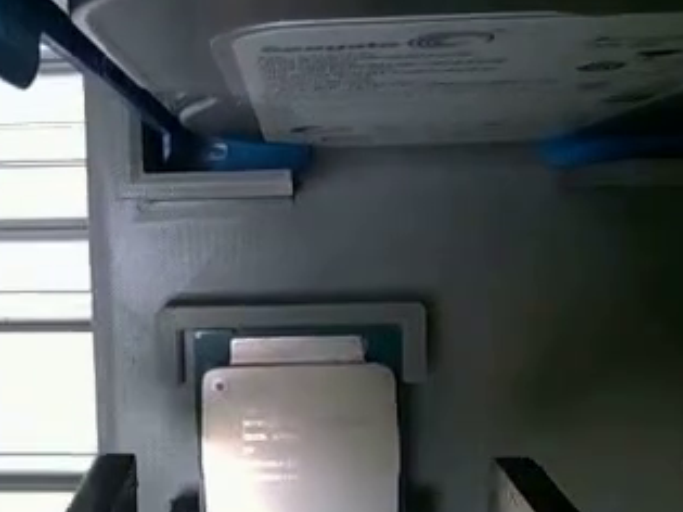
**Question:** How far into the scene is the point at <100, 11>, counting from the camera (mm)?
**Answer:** approximately 64 mm

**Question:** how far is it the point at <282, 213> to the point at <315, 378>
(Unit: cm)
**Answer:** approximately 3.8 cm

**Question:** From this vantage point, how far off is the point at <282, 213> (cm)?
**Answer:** approximately 19.3 cm

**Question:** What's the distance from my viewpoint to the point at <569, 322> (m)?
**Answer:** approximately 0.198 m

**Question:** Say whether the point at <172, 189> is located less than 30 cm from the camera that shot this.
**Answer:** yep

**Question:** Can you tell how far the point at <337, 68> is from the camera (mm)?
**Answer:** approximately 90 mm

